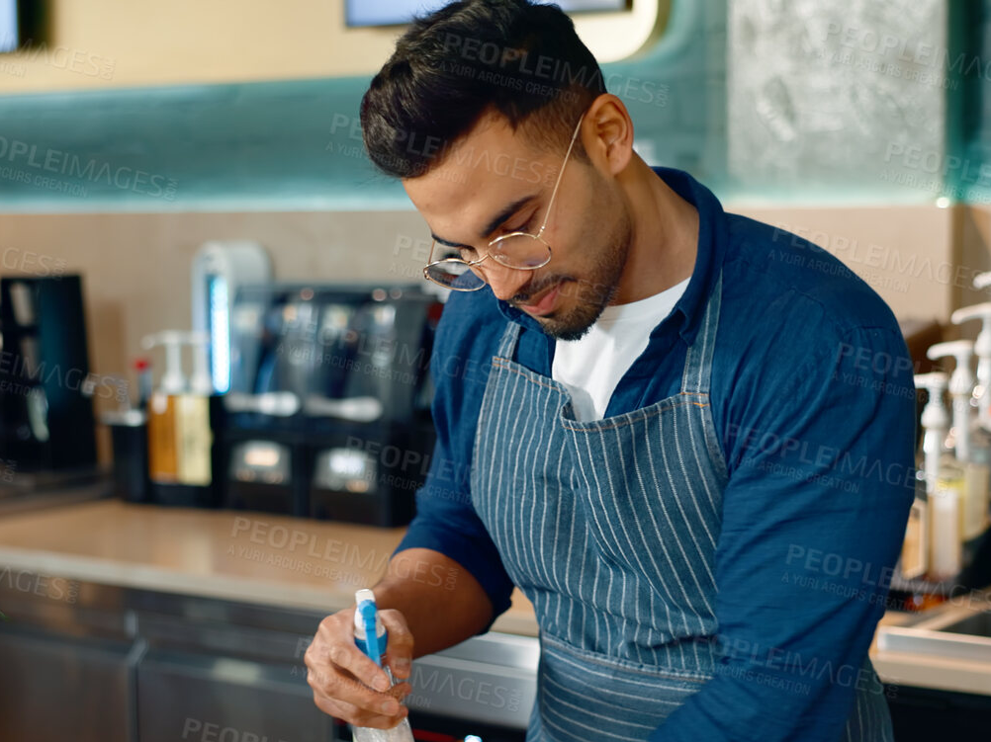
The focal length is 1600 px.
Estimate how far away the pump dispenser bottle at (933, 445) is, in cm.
246.7
